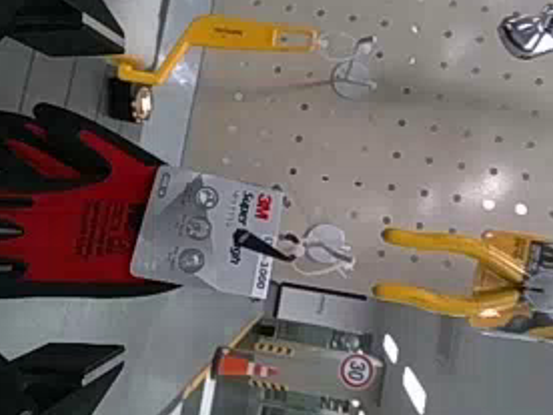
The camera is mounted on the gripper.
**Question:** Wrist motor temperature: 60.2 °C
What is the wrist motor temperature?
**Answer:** 60.2 °C

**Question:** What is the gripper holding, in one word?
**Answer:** Nothing

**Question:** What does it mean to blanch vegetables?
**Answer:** Boil briefly, then chill quickly

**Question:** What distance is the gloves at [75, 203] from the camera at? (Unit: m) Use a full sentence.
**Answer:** The range from the camera to the gloves at [75, 203] is 0.289 meters.

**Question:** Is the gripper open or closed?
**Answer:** It is open

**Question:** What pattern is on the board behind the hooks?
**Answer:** Rows of small holes

